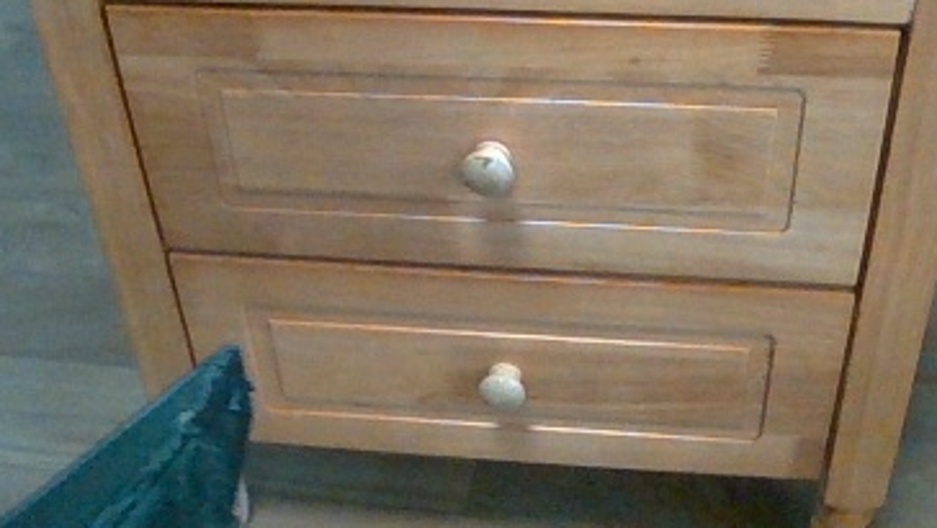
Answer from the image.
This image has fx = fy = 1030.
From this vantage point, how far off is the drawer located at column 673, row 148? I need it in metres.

0.494 metres

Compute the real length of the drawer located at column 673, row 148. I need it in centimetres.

36.9 centimetres

